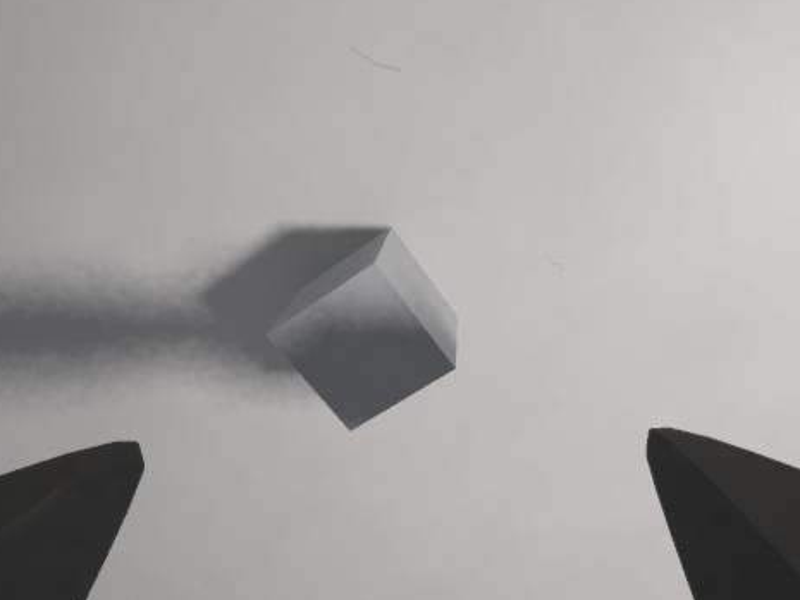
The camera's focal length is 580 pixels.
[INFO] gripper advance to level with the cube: 4 cm
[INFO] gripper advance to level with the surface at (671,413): 6 cm
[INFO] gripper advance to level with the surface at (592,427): 7 cm
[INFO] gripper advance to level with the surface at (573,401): 7 cm
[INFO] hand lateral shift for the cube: left 1 cm
